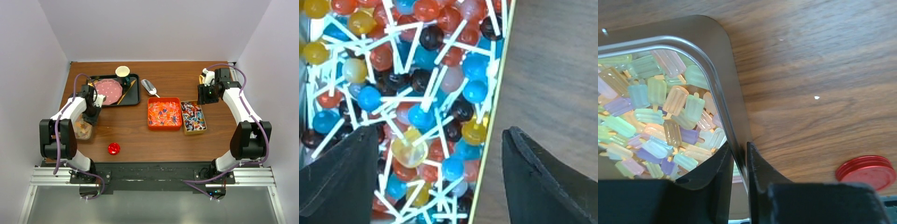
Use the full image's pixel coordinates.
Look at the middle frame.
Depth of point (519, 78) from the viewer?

26.2 cm.

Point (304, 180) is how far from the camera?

9.8 cm.

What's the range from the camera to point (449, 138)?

26.5 cm.

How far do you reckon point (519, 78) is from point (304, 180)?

18.2 cm.

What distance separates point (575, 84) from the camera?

25.8 cm.

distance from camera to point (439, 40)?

23.9 cm.

